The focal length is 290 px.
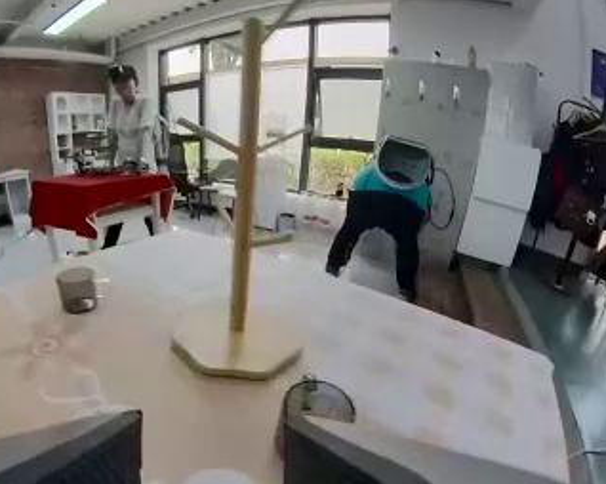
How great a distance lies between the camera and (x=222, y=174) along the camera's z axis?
12.557 feet

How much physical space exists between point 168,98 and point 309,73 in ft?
7.52

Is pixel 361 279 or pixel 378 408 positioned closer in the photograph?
pixel 378 408

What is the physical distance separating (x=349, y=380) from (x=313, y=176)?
3.56 m

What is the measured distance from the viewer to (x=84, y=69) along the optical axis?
11.629 ft

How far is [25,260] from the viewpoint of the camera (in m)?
1.88

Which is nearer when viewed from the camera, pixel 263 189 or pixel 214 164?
pixel 263 189

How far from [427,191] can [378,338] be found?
1.75 meters

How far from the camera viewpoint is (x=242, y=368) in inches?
10.56

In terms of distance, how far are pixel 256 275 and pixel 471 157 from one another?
262.2cm

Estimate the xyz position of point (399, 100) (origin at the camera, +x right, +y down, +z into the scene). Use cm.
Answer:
(88.9, -125.1, 255.3)

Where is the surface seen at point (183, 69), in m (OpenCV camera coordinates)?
(-1.647, -2.700, 3.882)

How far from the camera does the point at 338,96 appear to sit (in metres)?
3.38

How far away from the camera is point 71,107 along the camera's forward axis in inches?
136.08

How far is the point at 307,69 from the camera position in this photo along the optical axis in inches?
132.69

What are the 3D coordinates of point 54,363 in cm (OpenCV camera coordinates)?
(-26.3, 12.9, 21.7)

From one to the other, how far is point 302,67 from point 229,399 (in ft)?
12.80

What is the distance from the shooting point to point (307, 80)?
3395 mm

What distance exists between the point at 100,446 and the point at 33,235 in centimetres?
387.5

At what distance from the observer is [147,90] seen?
155.28 inches

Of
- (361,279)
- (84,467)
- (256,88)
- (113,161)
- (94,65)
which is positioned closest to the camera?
(84,467)

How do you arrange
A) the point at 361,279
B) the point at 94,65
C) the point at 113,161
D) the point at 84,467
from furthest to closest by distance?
1. the point at 94,65
2. the point at 361,279
3. the point at 113,161
4. the point at 84,467

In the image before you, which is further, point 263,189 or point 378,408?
point 263,189
